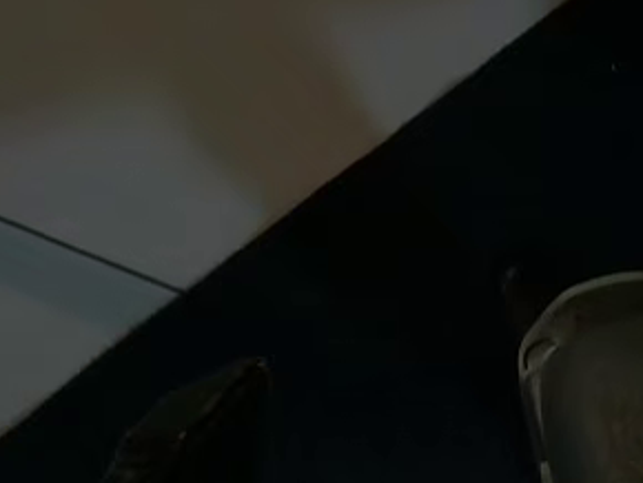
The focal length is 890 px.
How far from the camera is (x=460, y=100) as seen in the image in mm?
586

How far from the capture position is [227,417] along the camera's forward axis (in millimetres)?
95

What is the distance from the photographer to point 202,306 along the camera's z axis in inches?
24.71

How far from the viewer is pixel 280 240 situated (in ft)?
2.02

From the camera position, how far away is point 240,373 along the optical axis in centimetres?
10.4

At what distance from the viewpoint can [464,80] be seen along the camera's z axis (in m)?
0.58

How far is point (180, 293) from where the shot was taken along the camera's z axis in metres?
0.63

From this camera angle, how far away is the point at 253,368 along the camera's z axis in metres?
0.11
